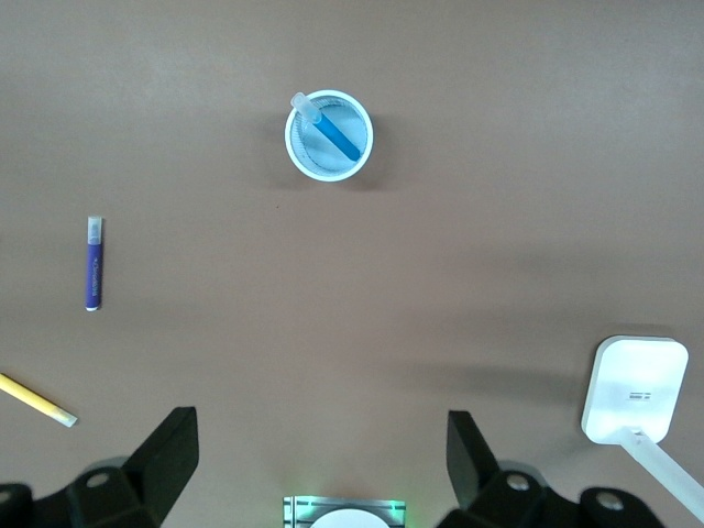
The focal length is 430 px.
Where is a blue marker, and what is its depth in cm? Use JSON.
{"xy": [94, 263], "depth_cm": 56.5}
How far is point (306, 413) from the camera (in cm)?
63.2
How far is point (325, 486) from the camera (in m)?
0.67
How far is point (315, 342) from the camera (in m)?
0.60
